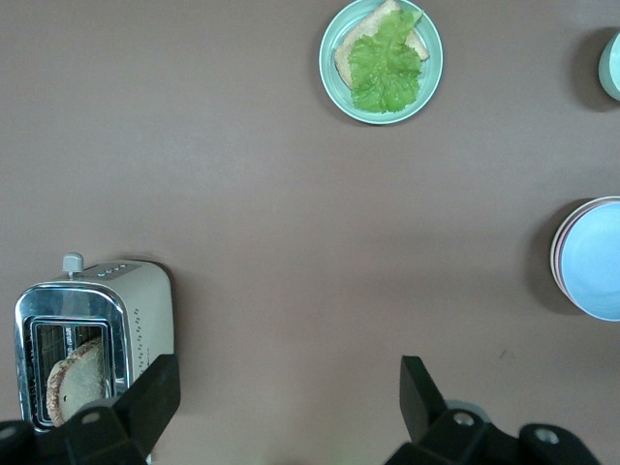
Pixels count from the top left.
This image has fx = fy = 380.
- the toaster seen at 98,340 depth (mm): 524
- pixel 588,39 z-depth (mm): 616
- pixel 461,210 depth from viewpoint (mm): 653
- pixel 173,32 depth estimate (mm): 614
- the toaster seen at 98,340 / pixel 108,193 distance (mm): 260
